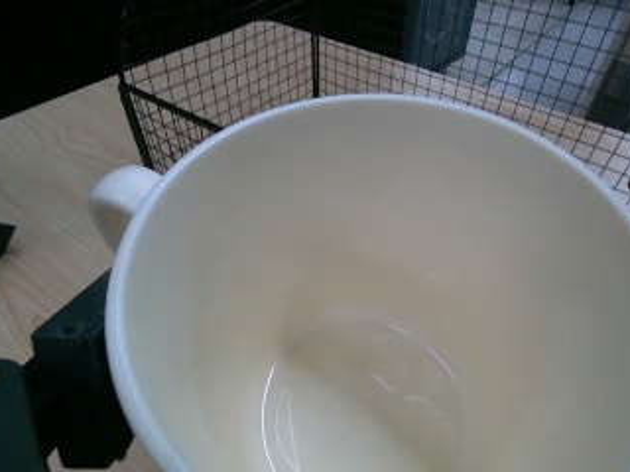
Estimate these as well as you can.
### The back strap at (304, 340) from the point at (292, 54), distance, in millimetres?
I'd need a view that shows the back strap, and this one doesn't.

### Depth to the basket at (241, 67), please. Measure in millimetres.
533 millimeters

